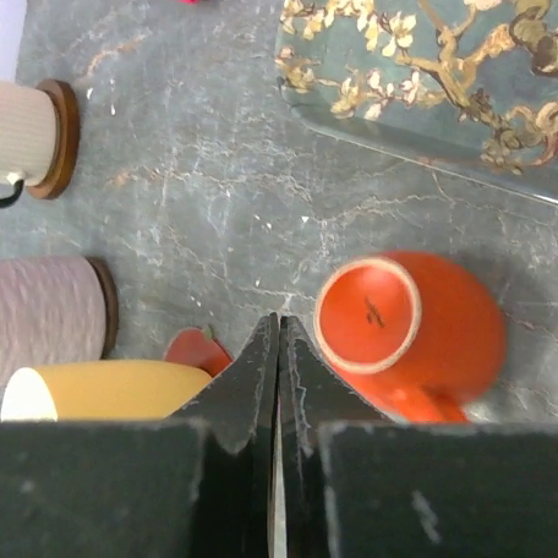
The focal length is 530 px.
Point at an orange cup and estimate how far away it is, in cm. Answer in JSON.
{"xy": [408, 324], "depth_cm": 16.3}
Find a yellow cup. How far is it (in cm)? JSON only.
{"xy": [105, 389], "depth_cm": 25.8}
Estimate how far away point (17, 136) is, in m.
0.431
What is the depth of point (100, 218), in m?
0.426
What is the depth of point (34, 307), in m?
0.360
